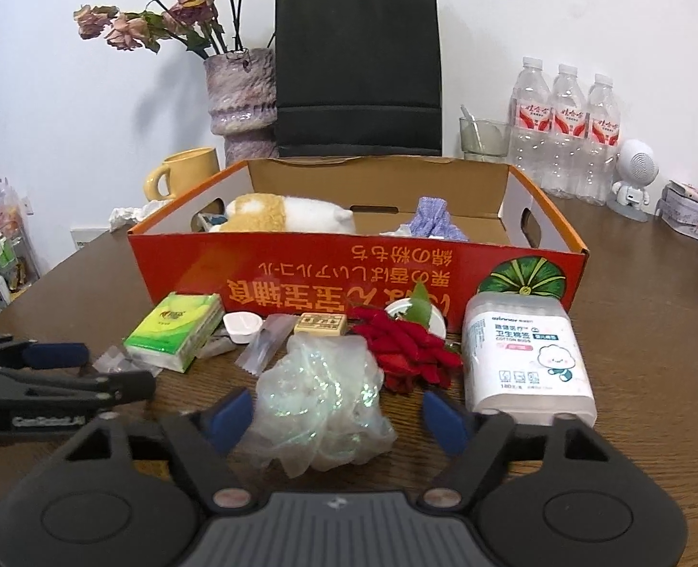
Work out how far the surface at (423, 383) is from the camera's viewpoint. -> 19.7 cm
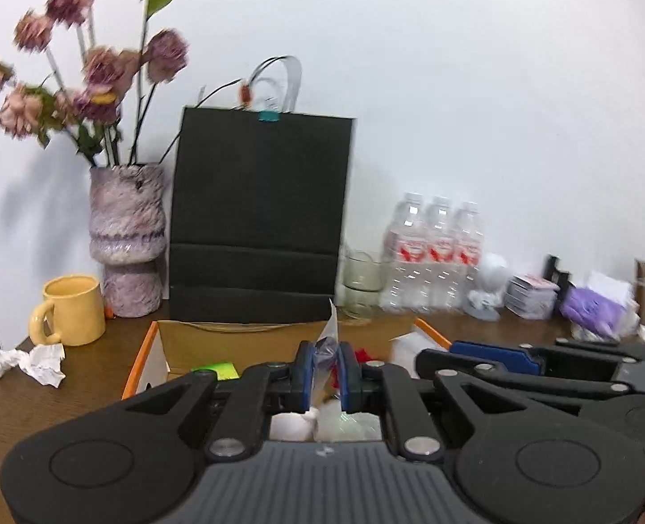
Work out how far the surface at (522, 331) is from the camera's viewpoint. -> 57.4 cm
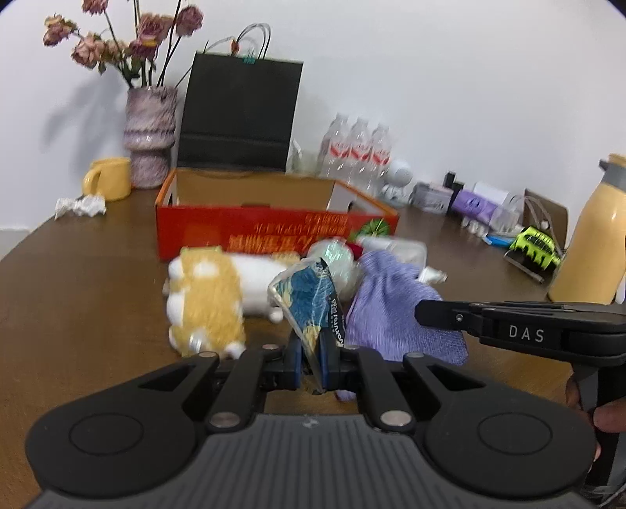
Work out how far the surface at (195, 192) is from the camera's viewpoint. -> 50.0 cm
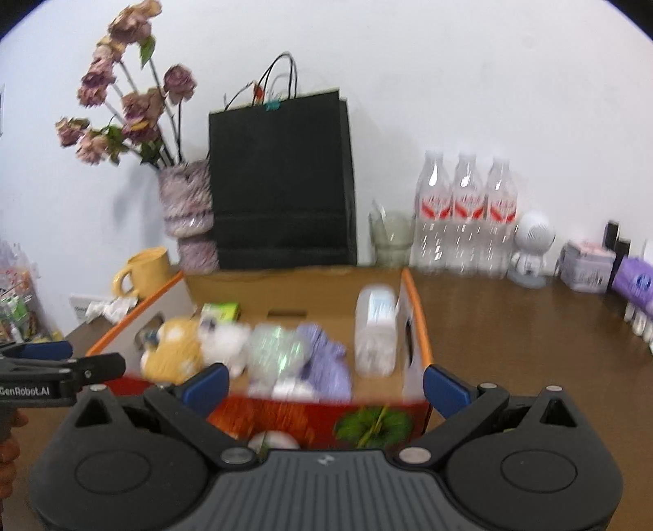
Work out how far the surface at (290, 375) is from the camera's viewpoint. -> 24.5 cm
